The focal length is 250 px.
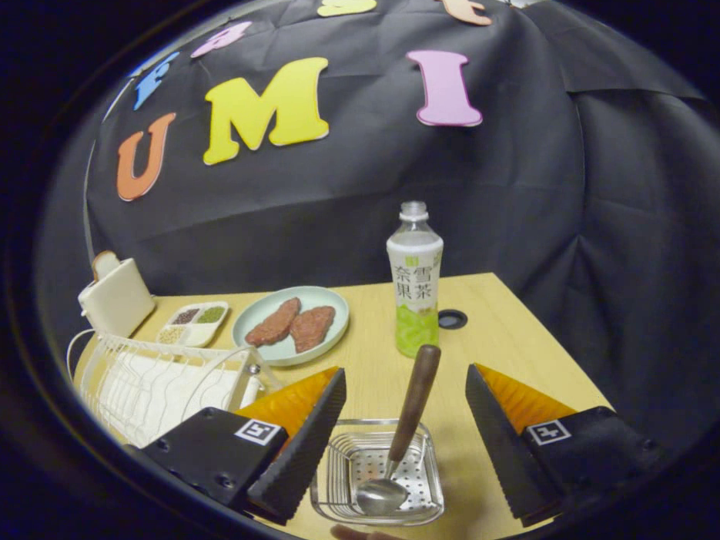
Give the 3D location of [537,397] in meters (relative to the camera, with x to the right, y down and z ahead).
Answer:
(0.079, 0.070, 0.078)

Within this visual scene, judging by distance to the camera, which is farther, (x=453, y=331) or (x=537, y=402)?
(x=453, y=331)

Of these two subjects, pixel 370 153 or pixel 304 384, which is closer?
pixel 304 384

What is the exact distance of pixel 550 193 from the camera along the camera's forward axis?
0.47m

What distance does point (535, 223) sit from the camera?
19.92 inches

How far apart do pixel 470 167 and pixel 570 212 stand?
0.33 m

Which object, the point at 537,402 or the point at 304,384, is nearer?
the point at 537,402

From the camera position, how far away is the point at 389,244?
0.24 meters

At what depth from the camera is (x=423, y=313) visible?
0.26 m

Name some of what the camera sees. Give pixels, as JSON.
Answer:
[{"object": "spoon", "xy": [403, 441]}]

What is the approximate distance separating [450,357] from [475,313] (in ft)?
0.40

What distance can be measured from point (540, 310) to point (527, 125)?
622 millimetres

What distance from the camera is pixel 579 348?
1.649 ft

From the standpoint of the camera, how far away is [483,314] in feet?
1.20

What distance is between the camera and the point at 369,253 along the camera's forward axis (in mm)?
573

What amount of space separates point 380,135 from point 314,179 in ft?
0.59

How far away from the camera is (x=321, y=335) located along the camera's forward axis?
1.118 feet

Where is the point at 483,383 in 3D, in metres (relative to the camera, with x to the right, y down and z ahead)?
(0.061, 0.068, 0.104)
